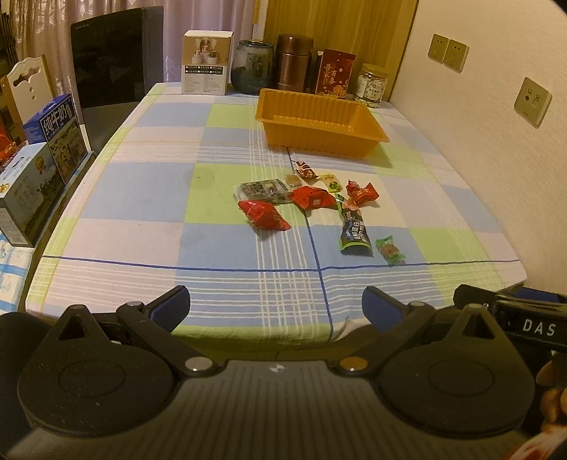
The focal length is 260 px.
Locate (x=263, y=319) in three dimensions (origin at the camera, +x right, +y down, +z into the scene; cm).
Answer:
(-1.4, 10.3, 27.1)

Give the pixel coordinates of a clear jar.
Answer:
[370, 82]

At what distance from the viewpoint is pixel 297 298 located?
11.62 inches

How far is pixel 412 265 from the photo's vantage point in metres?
0.35

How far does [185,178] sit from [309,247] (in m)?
0.23

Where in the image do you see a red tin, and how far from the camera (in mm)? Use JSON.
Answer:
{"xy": [335, 72], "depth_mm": 708}

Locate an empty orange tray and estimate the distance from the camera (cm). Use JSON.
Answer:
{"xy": [320, 140], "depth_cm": 49.8}

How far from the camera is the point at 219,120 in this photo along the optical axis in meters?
0.58

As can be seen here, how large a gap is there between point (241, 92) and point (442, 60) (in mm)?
627

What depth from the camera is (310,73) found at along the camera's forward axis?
2.490ft

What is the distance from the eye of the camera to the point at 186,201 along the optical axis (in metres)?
0.38

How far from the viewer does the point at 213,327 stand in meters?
0.26

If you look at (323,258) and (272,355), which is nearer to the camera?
(272,355)

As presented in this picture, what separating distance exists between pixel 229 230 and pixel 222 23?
4.846 feet

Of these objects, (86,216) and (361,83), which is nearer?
(86,216)

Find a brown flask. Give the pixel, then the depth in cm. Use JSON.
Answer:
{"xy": [293, 61], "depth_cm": 67.1}

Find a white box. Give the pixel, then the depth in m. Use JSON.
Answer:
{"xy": [206, 63], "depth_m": 0.616}

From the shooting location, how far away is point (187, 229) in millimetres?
340

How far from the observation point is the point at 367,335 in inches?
11.34

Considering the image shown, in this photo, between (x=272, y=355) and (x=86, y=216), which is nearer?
(x=272, y=355)

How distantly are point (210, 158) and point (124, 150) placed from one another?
7.18 inches

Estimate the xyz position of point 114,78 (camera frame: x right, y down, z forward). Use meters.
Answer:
(-0.603, -0.538, 0.737)

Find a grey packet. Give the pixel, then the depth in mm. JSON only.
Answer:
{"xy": [260, 191], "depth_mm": 383}
